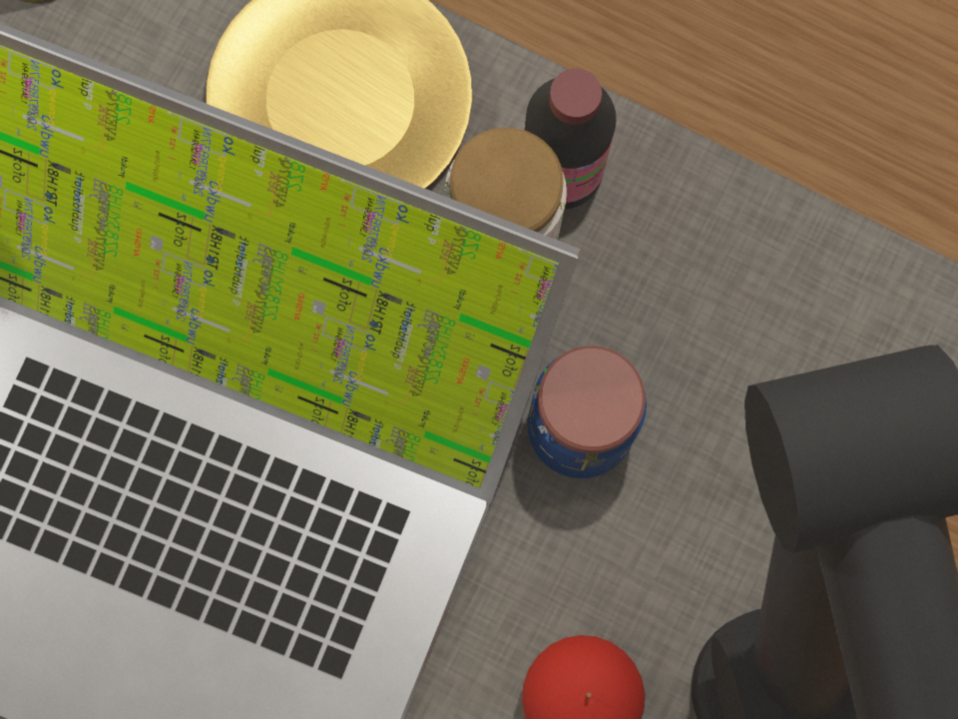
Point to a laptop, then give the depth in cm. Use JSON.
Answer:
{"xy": [238, 404], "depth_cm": 112.3}

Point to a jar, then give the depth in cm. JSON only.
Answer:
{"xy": [586, 411], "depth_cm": 103.9}

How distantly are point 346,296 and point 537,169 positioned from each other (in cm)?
13.3

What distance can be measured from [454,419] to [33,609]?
0.28m

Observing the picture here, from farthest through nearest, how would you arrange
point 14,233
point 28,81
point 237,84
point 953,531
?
1. point 953,531
2. point 237,84
3. point 14,233
4. point 28,81

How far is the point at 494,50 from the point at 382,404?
267 mm

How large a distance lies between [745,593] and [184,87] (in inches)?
19.41

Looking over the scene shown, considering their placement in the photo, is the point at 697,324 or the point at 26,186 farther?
the point at 697,324

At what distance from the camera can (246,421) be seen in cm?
112.0

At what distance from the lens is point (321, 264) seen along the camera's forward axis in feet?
3.35

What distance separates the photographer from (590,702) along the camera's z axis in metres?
1.03

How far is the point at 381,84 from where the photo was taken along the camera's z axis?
118.0 cm

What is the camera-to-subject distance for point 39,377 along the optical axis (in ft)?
3.69

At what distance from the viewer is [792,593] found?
2.798ft

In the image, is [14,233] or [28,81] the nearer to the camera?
[28,81]

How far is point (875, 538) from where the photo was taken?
751mm

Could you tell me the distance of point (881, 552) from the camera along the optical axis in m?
0.75

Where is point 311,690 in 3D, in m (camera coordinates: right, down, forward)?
(-0.102, 0.202, 1.085)

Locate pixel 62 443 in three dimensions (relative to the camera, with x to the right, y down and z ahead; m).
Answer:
(-0.261, 0.053, 1.114)
